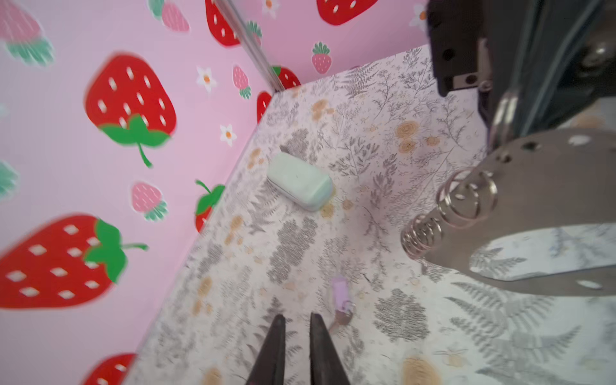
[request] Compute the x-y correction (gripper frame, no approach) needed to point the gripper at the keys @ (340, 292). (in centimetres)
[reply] To line the gripper up with the keys @ (340, 292) in its own frame, it should move 6.5 cm to the right and 16.7 cm down.
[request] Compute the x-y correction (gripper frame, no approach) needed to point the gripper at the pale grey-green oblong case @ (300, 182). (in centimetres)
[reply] Move the gripper 0.8 cm to the right and 6.4 cm down.
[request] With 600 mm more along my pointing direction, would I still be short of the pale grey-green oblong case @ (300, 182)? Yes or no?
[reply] no
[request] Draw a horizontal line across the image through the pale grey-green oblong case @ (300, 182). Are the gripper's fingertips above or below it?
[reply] The gripper's fingertips appear below the pale grey-green oblong case @ (300, 182) in the image.
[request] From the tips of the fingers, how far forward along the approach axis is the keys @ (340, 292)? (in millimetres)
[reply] Close to 167 mm.
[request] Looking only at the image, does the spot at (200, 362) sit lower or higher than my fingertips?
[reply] In the image, the spot at (200, 362) appears lower than the fingertips.
